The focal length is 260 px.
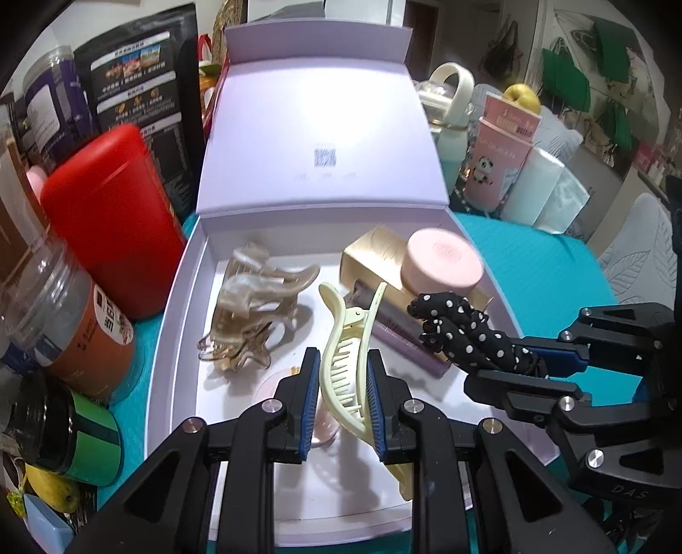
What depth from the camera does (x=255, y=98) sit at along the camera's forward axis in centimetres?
20.7

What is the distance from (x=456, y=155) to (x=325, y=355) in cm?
28.9

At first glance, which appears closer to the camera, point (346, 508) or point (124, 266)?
point (346, 508)

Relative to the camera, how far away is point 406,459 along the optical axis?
0.214 feet

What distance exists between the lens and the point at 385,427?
0.237 feet

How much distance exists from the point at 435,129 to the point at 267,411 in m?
0.304

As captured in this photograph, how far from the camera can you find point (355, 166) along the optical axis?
20.8cm

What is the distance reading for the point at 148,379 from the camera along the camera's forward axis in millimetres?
157

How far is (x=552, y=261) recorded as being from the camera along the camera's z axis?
0.269 meters

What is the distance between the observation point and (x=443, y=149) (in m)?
0.258

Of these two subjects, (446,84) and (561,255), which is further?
(561,255)

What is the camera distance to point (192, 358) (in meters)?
0.158

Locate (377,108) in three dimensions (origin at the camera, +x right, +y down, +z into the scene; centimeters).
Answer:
(3.9, -18.3, 22.0)

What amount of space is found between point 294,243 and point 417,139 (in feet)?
0.520

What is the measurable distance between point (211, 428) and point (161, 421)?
0.227 feet

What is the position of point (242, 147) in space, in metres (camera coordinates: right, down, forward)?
(-0.087, -0.126, 0.199)

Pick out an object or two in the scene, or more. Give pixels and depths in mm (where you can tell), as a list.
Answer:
- red canister (102, 213)
- gold carton (375, 256): 172 mm
- box lid (320, 128): 209 mm
- pink round compact (441, 262): 141 mm
- black pouch (137, 81)
- open lavender box (179, 298): 152 mm

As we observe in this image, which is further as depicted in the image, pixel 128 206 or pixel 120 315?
pixel 120 315
